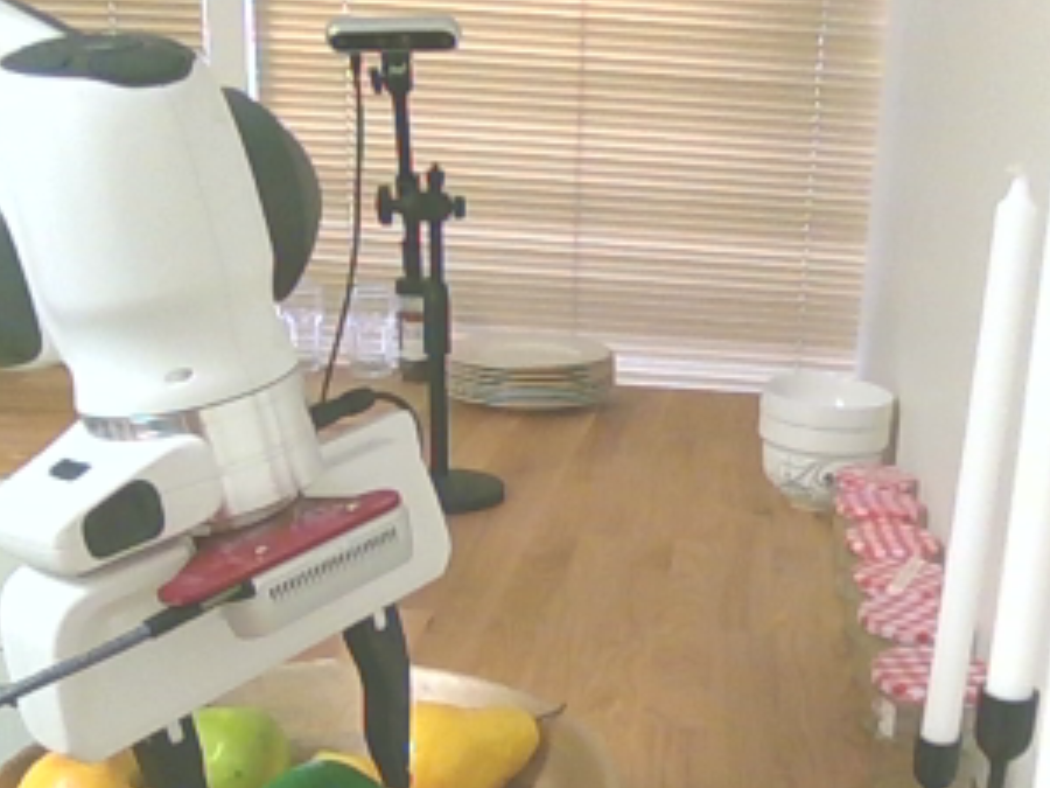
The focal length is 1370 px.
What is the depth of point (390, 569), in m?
0.621
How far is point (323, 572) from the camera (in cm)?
59.6
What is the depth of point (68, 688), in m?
0.516
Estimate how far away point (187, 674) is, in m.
0.556
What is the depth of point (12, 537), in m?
0.506
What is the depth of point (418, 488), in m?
0.625
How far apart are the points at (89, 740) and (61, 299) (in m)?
0.168
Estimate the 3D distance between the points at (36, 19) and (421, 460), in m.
0.299
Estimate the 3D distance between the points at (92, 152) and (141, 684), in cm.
20.2
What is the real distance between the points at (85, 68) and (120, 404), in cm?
11.9
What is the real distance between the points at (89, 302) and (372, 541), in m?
0.163
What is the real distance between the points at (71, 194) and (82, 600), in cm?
14.7
